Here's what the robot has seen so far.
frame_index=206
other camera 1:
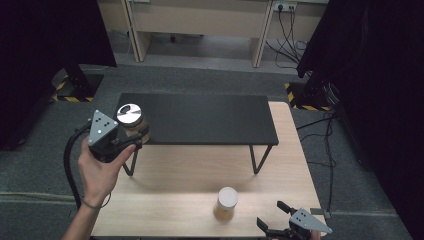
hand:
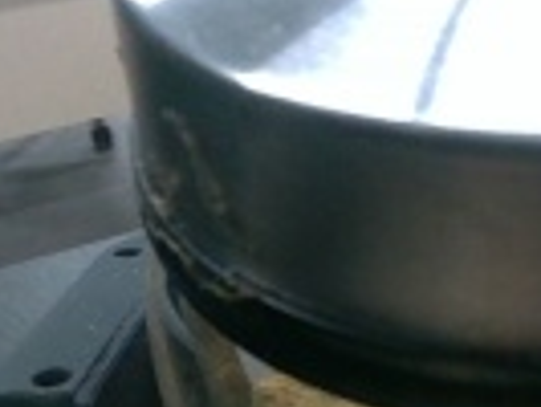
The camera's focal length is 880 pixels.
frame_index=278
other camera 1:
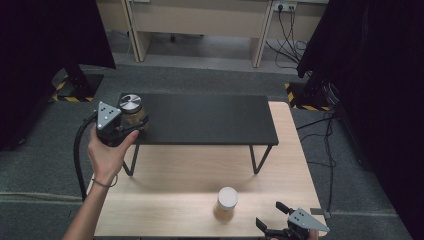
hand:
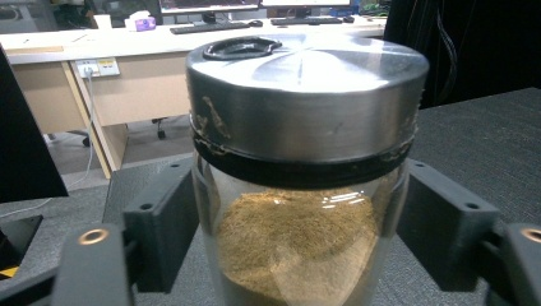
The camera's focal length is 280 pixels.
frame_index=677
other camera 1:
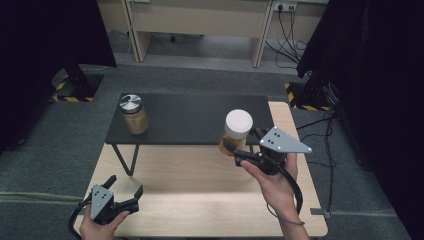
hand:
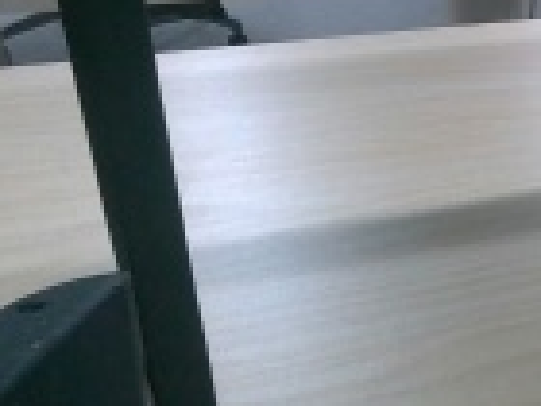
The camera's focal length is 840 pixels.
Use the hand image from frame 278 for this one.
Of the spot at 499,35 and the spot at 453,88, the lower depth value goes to the spot at 499,35.
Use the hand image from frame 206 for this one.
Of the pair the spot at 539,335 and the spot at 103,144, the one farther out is the spot at 103,144.
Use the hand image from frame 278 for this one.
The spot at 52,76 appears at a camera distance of 1.25 metres.
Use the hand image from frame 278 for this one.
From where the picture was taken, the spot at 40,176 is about 1.10 metres away.
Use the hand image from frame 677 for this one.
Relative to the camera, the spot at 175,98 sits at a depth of 0.42 metres.
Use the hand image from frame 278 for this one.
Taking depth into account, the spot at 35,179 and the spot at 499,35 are 1.97 metres apart.
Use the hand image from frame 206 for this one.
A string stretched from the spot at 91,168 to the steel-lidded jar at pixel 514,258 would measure 2.17 metres.
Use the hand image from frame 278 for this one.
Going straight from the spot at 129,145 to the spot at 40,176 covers 0.76 metres.
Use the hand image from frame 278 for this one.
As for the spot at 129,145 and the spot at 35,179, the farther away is the spot at 129,145.
